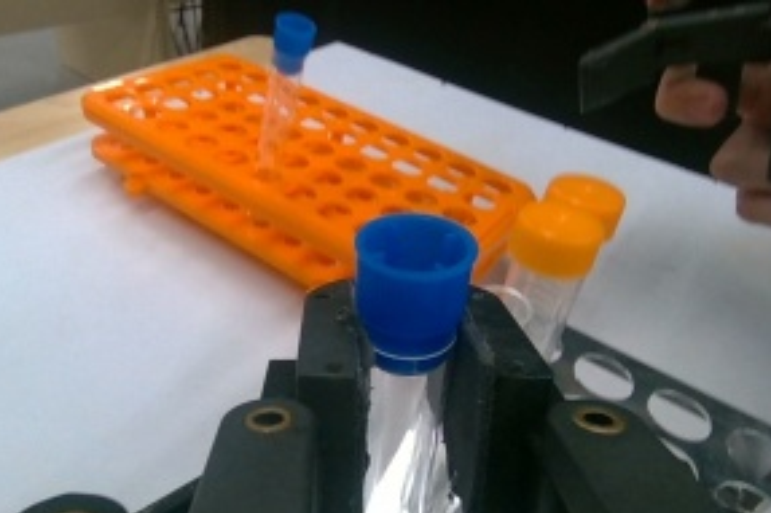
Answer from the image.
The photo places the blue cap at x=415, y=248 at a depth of 9.1 centimeters.
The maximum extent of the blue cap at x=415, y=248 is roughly 2.4 centimeters.
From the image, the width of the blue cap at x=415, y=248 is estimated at 1.7 centimeters.
